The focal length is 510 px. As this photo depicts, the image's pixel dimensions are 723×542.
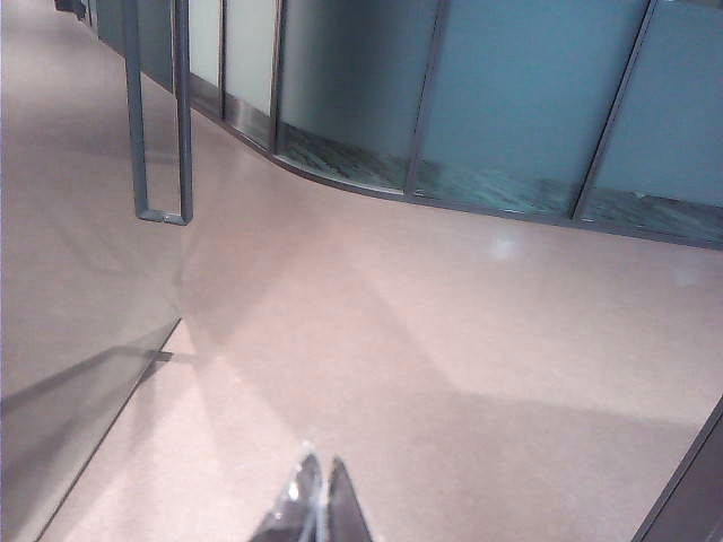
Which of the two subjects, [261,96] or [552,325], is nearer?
[552,325]

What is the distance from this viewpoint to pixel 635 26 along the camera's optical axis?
8.210ft

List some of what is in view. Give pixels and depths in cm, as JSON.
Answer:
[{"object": "pale floor", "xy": [429, 338], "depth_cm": 177.8}]

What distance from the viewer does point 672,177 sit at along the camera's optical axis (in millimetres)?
2866

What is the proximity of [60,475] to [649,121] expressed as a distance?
2.943m

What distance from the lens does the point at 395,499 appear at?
1167mm

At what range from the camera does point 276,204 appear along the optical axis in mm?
2642

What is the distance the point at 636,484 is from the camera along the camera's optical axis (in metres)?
1.301

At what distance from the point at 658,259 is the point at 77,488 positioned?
277.3 cm

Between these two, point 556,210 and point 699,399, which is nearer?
point 699,399

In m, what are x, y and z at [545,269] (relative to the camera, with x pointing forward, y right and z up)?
(2.430, 0.823, 0.015)

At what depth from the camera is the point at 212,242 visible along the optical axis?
2.182 meters

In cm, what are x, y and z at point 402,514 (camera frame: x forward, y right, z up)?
(113.3, 6.9, -53.3)

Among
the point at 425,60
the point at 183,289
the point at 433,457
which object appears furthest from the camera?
the point at 425,60

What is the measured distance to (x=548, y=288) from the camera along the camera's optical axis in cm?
225.0

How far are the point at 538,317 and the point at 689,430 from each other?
635 millimetres

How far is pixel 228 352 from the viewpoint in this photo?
1575 mm

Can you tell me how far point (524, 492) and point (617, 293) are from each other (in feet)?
4.523
